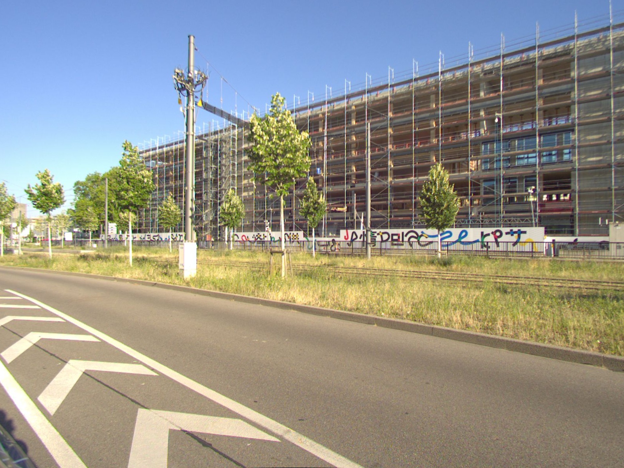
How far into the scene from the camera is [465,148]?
44.5 metres

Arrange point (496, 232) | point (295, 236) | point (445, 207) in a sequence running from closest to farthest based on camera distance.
point (445, 207) → point (496, 232) → point (295, 236)

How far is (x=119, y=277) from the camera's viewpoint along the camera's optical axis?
553 inches

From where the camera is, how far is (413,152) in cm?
4739

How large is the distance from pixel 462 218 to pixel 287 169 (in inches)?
1372

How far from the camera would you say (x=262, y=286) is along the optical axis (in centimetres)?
1083

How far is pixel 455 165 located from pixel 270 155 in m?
45.1

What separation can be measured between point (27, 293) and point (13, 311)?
3.51 meters

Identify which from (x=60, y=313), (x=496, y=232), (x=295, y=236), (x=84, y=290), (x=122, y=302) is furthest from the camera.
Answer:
(x=295, y=236)

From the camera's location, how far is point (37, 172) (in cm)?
2423

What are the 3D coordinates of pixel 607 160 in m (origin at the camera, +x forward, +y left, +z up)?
(36.41, -26.75, 6.48)

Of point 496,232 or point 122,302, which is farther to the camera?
point 496,232

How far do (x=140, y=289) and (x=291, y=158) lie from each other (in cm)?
596

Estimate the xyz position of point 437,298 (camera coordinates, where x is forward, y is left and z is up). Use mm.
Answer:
(8958, -2835, -1431)

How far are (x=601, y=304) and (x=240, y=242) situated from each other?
5471 cm

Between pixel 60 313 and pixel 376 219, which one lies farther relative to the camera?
pixel 376 219

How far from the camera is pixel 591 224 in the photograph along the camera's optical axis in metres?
37.0

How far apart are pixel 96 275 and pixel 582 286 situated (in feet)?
60.2

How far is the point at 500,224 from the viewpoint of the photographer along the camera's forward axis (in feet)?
136

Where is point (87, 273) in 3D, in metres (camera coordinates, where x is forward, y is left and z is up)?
(16.74, 9.88, -1.68)

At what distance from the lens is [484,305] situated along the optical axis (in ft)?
25.8

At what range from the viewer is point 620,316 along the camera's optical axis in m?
6.81

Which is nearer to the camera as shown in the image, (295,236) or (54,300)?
(54,300)
